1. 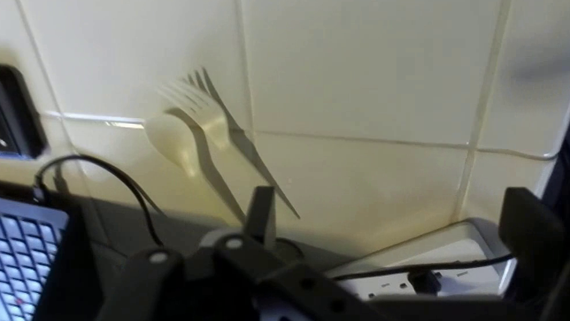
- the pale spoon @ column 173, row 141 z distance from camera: 32.0 cm.
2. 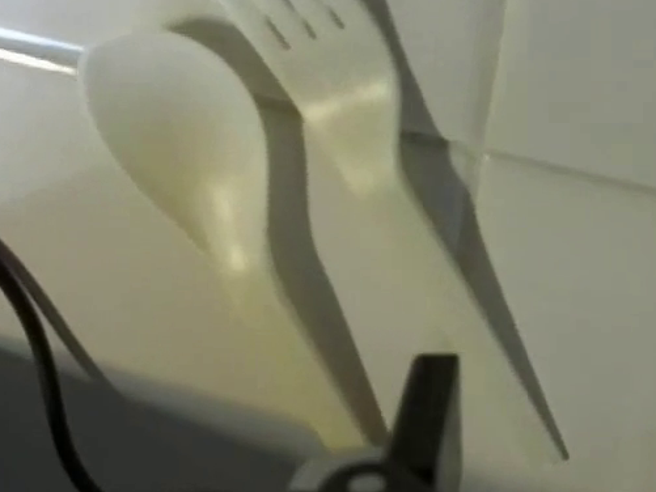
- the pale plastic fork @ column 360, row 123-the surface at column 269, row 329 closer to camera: The pale plastic fork @ column 360, row 123.
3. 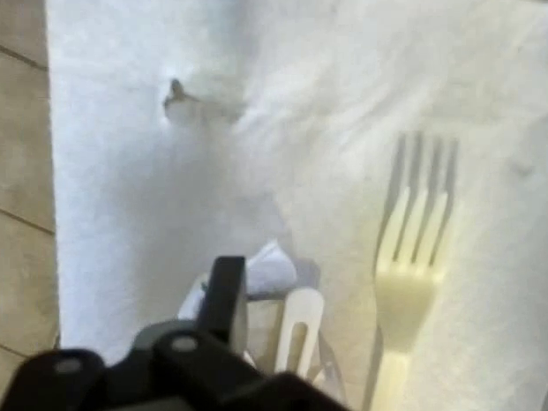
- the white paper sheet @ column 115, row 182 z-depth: 21.4 cm.
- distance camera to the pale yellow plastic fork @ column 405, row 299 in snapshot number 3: 22.9 cm.
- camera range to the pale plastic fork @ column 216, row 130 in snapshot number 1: 31.5 cm.
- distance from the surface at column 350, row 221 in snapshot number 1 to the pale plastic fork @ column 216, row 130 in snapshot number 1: 12.7 cm.
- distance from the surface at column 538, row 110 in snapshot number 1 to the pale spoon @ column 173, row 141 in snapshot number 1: 25.0 cm.
